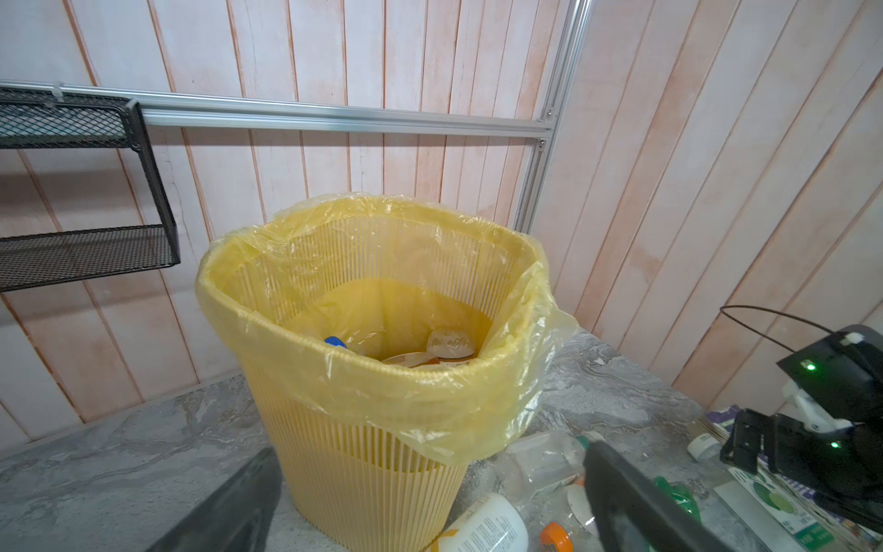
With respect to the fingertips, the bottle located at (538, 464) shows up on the right side of the frame.
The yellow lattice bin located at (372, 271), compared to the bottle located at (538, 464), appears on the left side in the image.
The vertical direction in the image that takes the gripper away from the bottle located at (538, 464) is up.
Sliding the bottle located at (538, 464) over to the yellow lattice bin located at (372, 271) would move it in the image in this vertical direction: up.
